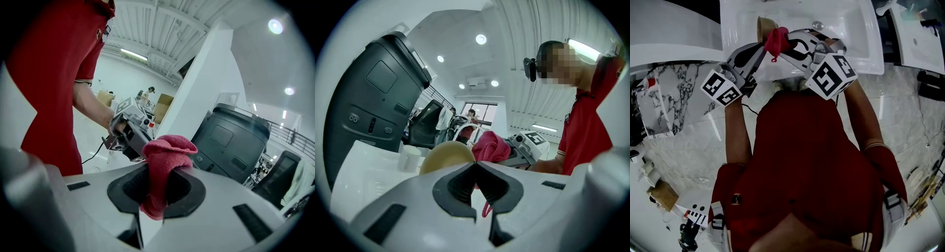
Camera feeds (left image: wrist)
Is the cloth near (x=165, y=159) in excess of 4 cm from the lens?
yes
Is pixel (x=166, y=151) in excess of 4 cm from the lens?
yes
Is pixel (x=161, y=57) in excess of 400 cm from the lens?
no
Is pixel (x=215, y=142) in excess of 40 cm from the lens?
yes
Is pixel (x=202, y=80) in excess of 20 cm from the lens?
yes
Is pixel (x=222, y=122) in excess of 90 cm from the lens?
no
